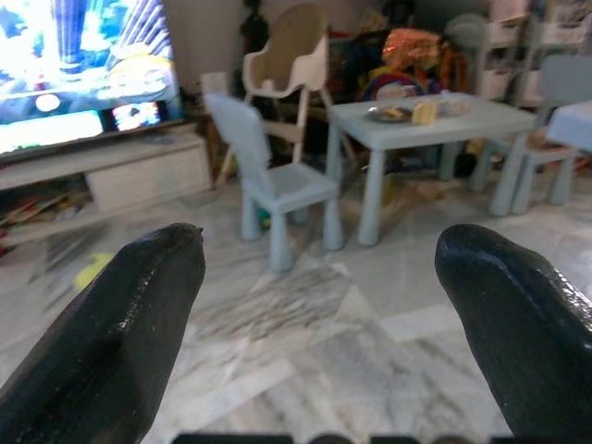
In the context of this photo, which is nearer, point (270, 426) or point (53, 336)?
point (53, 336)

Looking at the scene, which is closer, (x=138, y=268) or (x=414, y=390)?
(x=138, y=268)

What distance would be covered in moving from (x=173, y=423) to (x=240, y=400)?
16.9 centimetres

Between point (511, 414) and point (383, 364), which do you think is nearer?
point (511, 414)

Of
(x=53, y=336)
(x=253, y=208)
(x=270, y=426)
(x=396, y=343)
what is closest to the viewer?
(x=53, y=336)

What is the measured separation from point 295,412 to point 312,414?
42mm

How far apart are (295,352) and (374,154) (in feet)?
2.404

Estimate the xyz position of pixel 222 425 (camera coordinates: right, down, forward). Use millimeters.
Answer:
(-185, 497, 915)

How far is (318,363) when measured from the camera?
1.056 metres

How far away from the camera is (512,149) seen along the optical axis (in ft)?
5.049

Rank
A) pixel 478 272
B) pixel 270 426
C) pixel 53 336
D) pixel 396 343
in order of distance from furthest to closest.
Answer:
pixel 396 343 > pixel 270 426 > pixel 478 272 > pixel 53 336

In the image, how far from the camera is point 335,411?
3.075 ft

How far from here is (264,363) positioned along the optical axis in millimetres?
1062

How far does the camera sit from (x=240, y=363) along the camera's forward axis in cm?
106.4

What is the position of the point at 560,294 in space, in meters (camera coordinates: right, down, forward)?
(0.046, 0.013, 0.066)

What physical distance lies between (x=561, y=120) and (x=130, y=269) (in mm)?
640

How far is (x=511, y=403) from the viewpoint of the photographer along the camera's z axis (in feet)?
0.256

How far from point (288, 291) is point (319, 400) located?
1.359 feet

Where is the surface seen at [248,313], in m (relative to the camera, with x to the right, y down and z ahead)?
(-0.164, 0.299, 1.227)

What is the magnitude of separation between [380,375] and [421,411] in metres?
0.132

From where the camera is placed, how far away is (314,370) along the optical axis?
1.036 metres

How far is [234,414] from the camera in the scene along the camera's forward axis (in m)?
0.939

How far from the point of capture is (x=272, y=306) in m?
1.249
